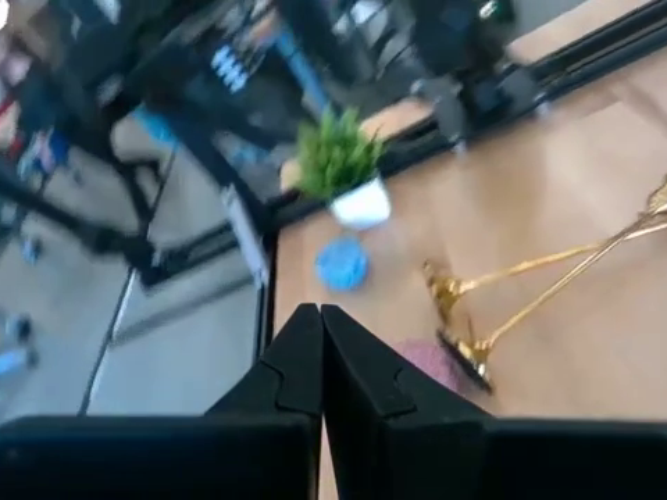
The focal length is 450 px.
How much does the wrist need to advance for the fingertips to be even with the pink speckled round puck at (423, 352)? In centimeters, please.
24.5 cm
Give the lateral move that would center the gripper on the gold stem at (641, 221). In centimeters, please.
right: 29.9 cm
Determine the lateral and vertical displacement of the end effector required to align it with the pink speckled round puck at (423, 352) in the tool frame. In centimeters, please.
right: 11.5 cm, down: 17.2 cm
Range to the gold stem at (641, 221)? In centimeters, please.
38.4 cm
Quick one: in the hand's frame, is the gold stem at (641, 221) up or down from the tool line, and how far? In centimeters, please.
down: 5.9 cm
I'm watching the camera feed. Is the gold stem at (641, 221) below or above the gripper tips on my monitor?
above
